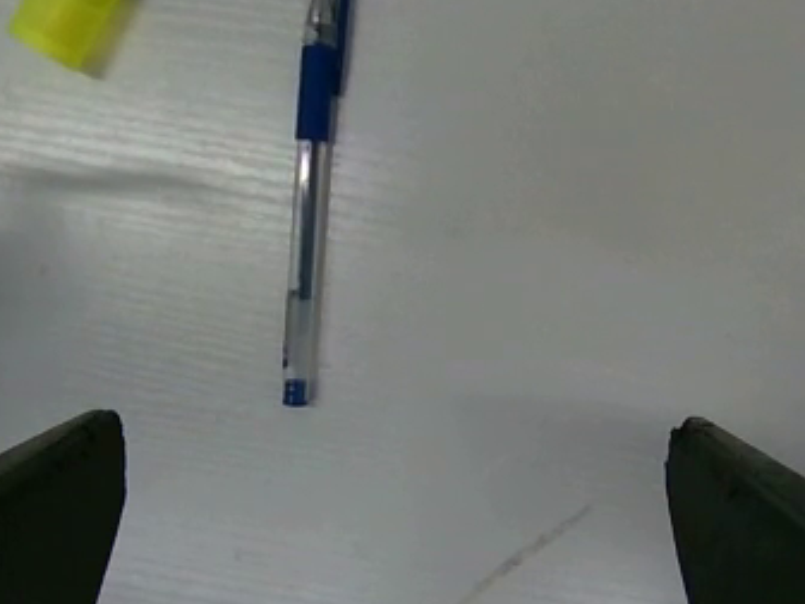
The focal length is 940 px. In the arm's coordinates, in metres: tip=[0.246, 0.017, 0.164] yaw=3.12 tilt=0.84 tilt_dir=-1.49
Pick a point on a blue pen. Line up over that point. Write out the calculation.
Blue pen: at (324, 46)
Going straight down, the gripper lands at: (465, 360)
Error right in the image ≈ -0.043 m
Error up in the image ≈ 0.097 m
Image right, in the arm's axes = (cos(yaw), sin(yaw)) = (cos(3.12), sin(3.12)) = (-1.000, 0.022)
Image up, in the arm's axes = (-sin(yaw), cos(yaw)) = (-0.022, -1.000)
Move = error right × image right + error up × image up = -0.043 × (-1.000, 0.022) + 0.097 × (-0.022, -1.000) = (0.041, -0.098) m
Target = tip + move = (0.246, 0.017) + (0.041, -0.098) = (0.287, -0.081) m
Length of the move = √(0.041² + (-0.098)²) = 0.106 m
Already lined up (within 0.02 m)? 0.106 ≥ 0.02, so no
